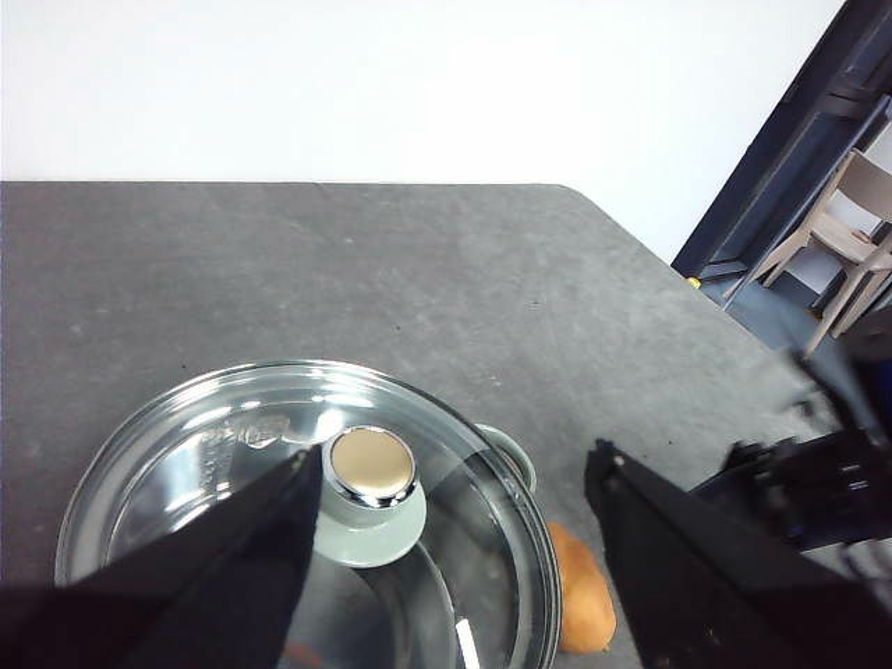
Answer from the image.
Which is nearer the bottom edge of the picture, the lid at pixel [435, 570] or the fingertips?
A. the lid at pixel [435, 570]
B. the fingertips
A
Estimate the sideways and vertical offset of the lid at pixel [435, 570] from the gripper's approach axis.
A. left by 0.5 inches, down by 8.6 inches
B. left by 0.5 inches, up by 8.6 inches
A
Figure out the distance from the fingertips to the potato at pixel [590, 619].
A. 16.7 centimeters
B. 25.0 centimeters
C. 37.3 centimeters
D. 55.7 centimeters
C
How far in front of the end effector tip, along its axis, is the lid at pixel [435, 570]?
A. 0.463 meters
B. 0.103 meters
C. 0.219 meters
C
